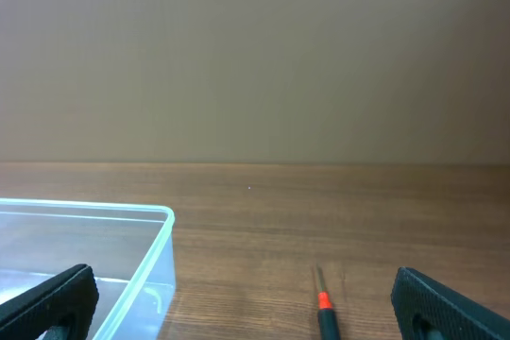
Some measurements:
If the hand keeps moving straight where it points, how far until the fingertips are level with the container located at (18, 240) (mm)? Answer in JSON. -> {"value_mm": 222}
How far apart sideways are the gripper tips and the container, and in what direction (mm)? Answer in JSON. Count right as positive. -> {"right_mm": -275}
